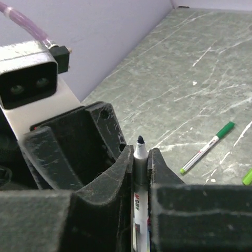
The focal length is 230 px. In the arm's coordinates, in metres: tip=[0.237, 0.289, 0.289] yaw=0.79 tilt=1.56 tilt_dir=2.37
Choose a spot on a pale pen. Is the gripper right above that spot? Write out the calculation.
Pale pen: pixel (139, 158)
Spot straight below the gripper: (228, 244)
Offset right in the image ≈ 0.008 m (measured in the arm's xy plane; from this camera angle, the point appears left of the landing spot)
Offset up in the image ≈ -0.016 m (measured in the arm's xy plane; from this camera angle, the point appears above the landing spot)
Image right, in the arm's axes = (cos(yaw), sin(yaw)) = (cos(0.79), sin(0.79)) = (0.704, 0.710)
Image up, in the arm's axes = (-sin(yaw), cos(yaw)) = (-0.710, 0.704)
Move = offset right × image right + offset up × image up = 0.008 × (0.704, 0.710) + (-0.016) × (-0.710, 0.704) = (0.017, -0.006) m
New position = tip + move = (0.237, 0.289) + (0.017, -0.006) = (0.254, 0.283) m
Length of the move = √(0.017² + (-0.006)²) = 0.018 m
Lined up (within 0.02 m)? 0.018 < 0.02, so yes
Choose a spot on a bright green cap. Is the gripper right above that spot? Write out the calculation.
Bright green cap: pixel (251, 175)
Spot straight below the gripper: (228, 244)
Offset right in the image ≈ 0.061 m
Offset up in the image ≈ 0.097 m
Image right, in the arm's axes = (cos(yaw), sin(yaw)) = (cos(0.79), sin(0.79)) = (0.704, 0.710)
Image up, in the arm's axes = (-sin(yaw), cos(yaw)) = (-0.710, 0.704)
Move = offset right × image right + offset up × image up = 0.061 × (0.704, 0.710) + 0.097 × (-0.710, 0.704) = (-0.026, 0.112) m
New position = tip + move = (0.237, 0.289) + (-0.026, 0.112) = (0.211, 0.401) m
Length of the move = √((-0.026)² + 0.112²) = 0.115 m
Lined up (within 0.02 m)? 0.115 ≥ 0.02, so no
